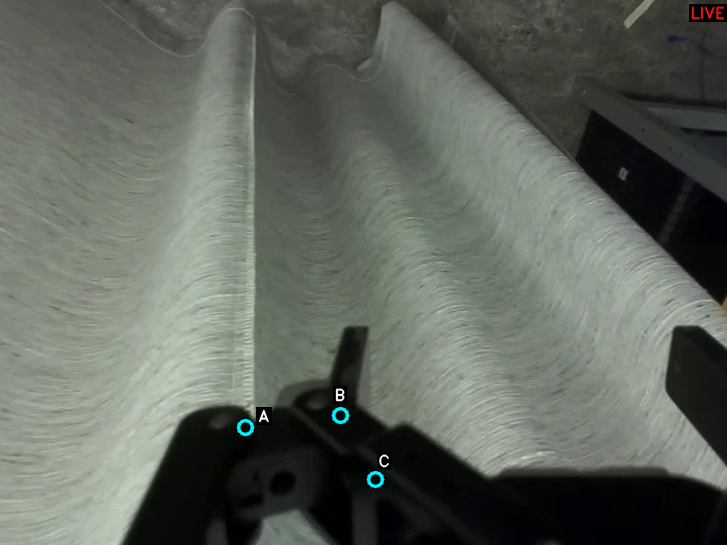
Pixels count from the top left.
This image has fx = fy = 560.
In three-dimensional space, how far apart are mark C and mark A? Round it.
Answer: 3 centimeters
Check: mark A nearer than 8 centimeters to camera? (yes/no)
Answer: no
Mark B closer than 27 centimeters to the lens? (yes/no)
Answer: yes
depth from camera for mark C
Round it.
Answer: 9 centimeters
